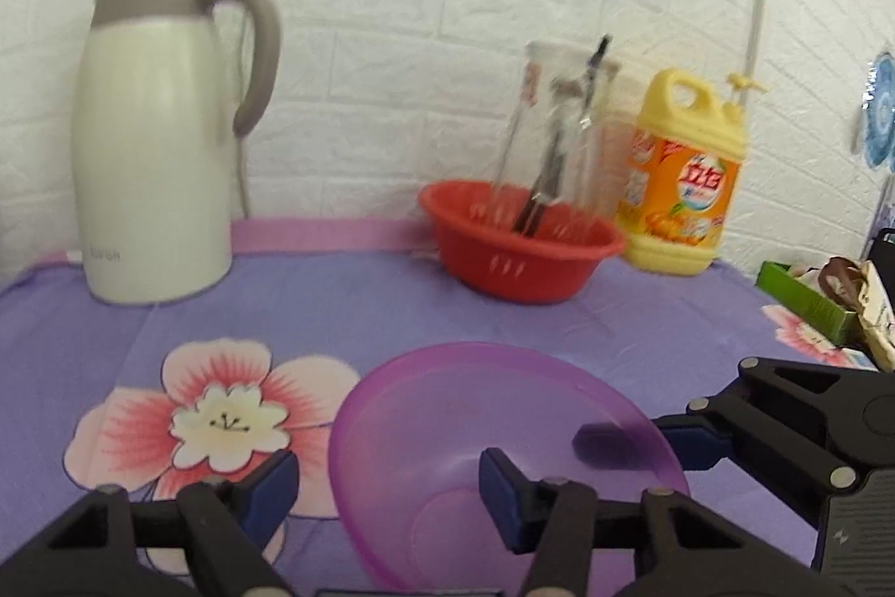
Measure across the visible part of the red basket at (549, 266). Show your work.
Physical size ≈ 14.3 cm
Edges: (425, 210), (591, 273)
Apparent size = √((591 − 425)² + (273 − 210)²) = 178 px
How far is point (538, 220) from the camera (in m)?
0.386
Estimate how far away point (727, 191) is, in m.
0.459
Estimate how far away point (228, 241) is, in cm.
37.2
